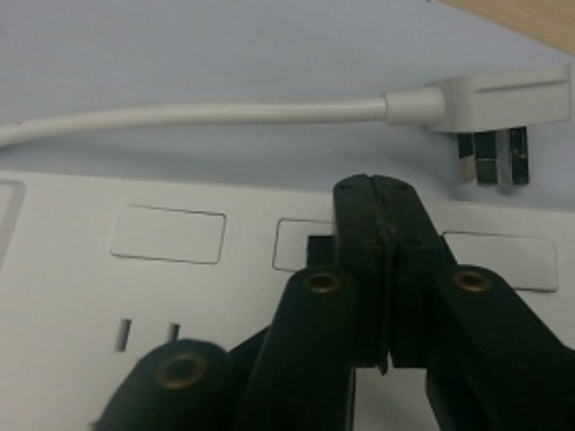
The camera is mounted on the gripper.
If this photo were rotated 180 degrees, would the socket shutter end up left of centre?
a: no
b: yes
a: no
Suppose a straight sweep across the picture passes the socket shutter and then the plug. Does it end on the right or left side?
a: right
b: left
a: right
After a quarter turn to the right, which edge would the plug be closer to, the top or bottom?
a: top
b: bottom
b: bottom
